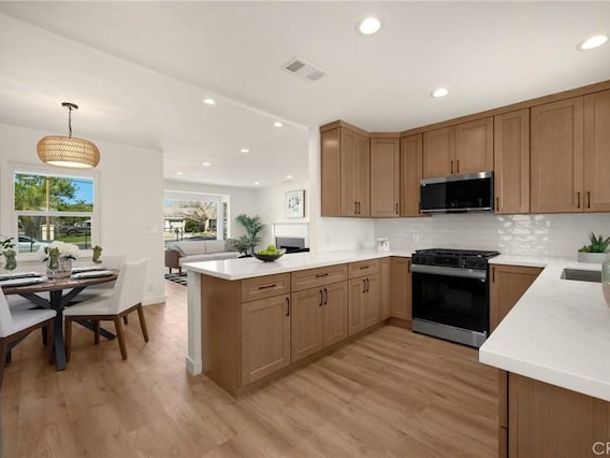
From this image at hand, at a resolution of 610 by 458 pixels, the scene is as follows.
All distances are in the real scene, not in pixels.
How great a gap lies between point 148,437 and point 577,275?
314 cm

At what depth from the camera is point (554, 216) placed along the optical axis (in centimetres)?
287

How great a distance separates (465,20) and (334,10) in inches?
30.7

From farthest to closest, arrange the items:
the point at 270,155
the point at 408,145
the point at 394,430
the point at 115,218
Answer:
the point at 270,155
the point at 115,218
the point at 408,145
the point at 394,430

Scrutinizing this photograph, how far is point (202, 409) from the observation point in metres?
1.99

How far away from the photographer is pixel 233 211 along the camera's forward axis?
9381 millimetres

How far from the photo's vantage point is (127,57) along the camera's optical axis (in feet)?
6.96

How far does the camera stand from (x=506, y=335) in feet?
2.69

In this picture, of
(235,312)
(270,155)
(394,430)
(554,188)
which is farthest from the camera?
(270,155)

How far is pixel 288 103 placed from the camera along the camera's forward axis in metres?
2.86

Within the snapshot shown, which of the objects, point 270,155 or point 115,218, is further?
point 270,155

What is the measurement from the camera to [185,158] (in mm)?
5356

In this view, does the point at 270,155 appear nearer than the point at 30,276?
No

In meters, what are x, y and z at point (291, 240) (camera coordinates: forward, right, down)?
(8.76, -0.39, 0.34)

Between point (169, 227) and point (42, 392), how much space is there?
699 centimetres

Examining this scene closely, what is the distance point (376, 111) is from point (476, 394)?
268 centimetres

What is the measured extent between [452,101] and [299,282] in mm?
2279

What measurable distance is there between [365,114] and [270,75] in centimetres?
125

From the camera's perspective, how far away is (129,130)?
376 cm

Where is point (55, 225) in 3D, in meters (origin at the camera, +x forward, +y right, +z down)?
(4.09, -3.43, -0.05)

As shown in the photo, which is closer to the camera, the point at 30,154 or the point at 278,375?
the point at 278,375

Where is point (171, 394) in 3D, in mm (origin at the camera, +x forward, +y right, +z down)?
(2175, -986, 1220)

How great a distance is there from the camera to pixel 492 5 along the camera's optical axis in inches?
61.3
